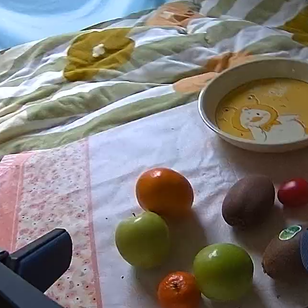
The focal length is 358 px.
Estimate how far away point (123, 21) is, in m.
1.36
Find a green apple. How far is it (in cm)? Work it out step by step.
Position in the image: (223, 271)
Edges: (192, 272), (253, 272)
Apparent span = 253 - 192 = 61 px
Actual span ≈ 5.1 cm
Distance = focal length * actual span / apparent span = 358 * 5.1 / 61 = 29.9 cm
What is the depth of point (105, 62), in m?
1.06
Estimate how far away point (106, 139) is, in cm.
52.4
